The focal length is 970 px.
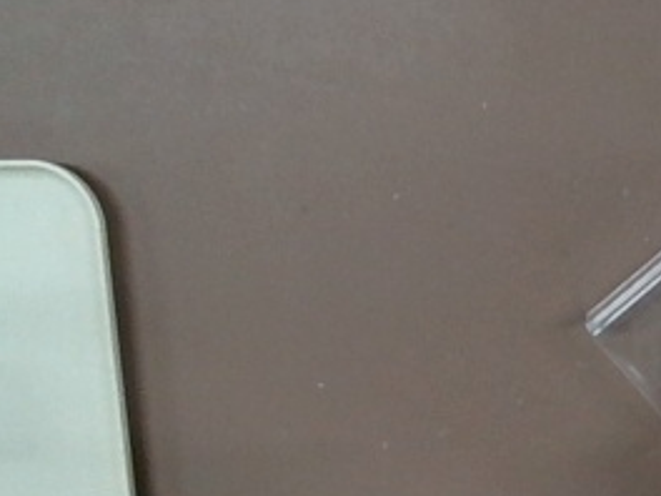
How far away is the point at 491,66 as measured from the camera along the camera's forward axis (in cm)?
46.9

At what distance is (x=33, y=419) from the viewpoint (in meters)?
0.564

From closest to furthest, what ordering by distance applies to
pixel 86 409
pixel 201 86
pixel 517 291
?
pixel 517 291
pixel 201 86
pixel 86 409

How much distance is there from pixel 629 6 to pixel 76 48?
275 millimetres

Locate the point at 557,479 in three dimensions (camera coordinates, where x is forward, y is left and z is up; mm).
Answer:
(485, -117, -121)

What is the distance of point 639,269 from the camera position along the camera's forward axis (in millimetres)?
459

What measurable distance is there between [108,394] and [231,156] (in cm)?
14.8

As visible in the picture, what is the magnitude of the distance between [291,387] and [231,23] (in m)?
0.184

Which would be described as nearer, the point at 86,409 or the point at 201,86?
the point at 201,86

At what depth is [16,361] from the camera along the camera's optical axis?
1.843 feet

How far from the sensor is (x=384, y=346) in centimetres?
50.3

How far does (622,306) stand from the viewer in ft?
1.522

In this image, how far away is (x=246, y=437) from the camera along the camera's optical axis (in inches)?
20.93

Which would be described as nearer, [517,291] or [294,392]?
[517,291]

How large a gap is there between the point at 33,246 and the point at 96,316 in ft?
0.158

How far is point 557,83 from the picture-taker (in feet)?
1.511

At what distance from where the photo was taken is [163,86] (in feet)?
1.698

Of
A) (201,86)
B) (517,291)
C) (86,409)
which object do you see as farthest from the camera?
(86,409)

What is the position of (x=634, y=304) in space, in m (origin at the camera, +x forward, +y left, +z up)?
(0.462, -0.150, -0.027)

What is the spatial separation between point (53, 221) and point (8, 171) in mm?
34

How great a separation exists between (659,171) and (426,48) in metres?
0.126

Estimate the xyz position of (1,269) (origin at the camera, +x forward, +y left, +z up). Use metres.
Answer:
(0.556, 0.171, -0.014)
